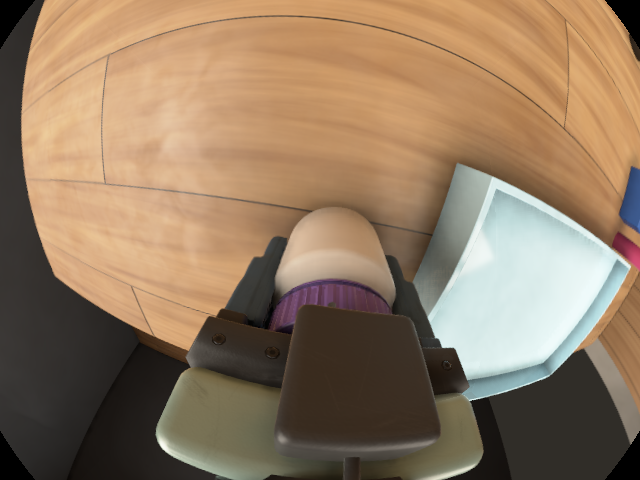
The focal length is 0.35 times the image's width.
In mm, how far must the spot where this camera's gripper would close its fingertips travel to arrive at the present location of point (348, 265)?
60

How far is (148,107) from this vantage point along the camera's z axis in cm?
12.4

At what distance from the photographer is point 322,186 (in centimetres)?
15.2

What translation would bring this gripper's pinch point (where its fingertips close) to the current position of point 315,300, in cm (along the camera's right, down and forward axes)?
(-1.1, 0.6, -7.7)

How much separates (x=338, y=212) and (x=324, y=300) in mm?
76

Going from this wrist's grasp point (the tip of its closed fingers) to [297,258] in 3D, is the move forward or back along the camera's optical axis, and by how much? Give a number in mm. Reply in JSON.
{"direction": "back", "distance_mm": 53}

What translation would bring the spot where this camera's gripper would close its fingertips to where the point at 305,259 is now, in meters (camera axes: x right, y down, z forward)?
(-0.015, -0.007, -0.056)

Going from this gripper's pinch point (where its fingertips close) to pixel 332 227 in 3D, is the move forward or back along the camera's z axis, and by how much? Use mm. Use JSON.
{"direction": "back", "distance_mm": 35}

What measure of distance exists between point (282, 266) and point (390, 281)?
0.177ft

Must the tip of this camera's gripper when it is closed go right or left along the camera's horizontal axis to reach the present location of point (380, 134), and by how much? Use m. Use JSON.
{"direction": "right", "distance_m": 0.031}

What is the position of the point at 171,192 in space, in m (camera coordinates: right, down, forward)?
(-0.126, -0.040, 0.159)

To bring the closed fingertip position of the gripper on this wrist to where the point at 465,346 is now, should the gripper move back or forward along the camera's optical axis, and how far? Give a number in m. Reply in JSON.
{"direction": "forward", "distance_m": 0.065}

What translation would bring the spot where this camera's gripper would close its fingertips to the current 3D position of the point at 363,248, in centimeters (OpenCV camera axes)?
(1.2, -1.2, -5.0)

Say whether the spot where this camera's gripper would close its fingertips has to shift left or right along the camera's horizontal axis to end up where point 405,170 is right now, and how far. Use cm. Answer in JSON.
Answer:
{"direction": "right", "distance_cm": 5.0}

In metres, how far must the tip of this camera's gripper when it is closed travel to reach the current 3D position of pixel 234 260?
0.089

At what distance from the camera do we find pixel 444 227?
145mm

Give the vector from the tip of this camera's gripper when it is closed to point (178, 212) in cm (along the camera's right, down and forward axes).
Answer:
(-13.2, -4.0, 1.1)

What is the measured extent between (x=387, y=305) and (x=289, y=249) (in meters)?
0.060

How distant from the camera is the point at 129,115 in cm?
12.6

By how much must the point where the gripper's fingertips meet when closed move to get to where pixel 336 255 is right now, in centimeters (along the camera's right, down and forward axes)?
(-0.2, -0.9, -5.8)
